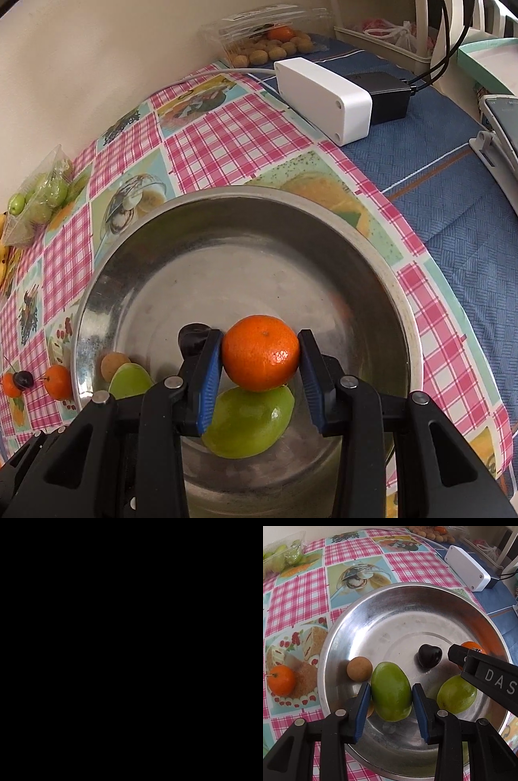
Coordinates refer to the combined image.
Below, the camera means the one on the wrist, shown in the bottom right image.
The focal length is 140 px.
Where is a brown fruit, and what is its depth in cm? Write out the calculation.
Position in the image: (359, 668)
Edge pixels: (359, 656), (359, 682)
Size in pixels = 682 − 656 = 26 px
True size ≈ 2.6 cm
Depth = focal length × true size ÷ size in pixels = 140 × 2.6 ÷ 26 = 14.0 cm
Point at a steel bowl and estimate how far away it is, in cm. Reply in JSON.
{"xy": [433, 598], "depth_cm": 18.0}
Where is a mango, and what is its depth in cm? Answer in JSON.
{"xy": [391, 694], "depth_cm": 11.0}
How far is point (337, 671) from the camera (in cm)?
13.5
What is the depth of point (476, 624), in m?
0.172
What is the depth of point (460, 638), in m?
0.180
